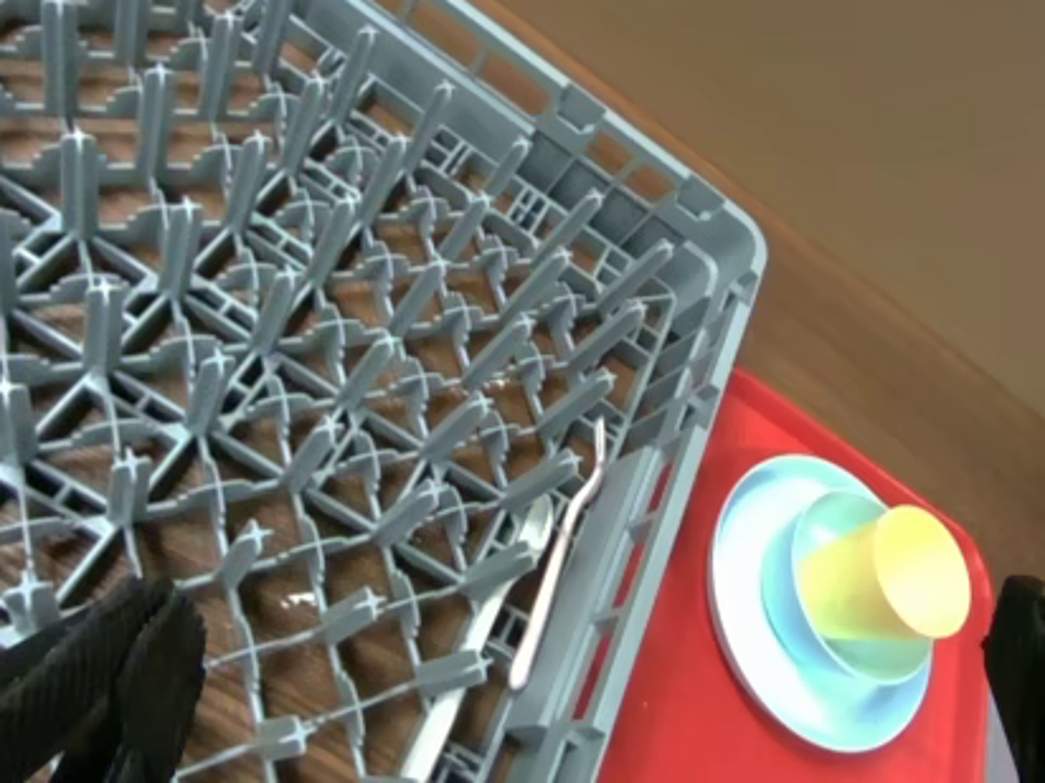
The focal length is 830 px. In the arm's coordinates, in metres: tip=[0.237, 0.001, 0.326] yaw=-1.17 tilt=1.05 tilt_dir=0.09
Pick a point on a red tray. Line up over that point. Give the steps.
Red tray: pixel (698, 733)
Going straight down, the gripper lands at: (224, 743)
Error right in the picture ≈ 0.250 m
Error up in the picture ≈ 0.014 m
Picture right, in the arm's axes = (cos(yaw), sin(yaw)) = (cos(-1.17), sin(-1.17)) = (0.390, -0.921)
Picture up, in the arm's axes = (-sin(yaw), cos(yaw)) = (0.921, 0.390)
Move = error right × picture right + error up × picture up = 0.250 × (0.390, -0.921) + 0.014 × (0.921, 0.390) = (0.110, -0.225) m
New position = tip + move = (0.237, 0.001) + (0.110, -0.225) = (0.347, -0.224) m
Distance to move = √(0.110² + (-0.225)²) = 0.250 m
Lined up to begin with (within 0.02 m)? 0.250 ≥ 0.02, so no
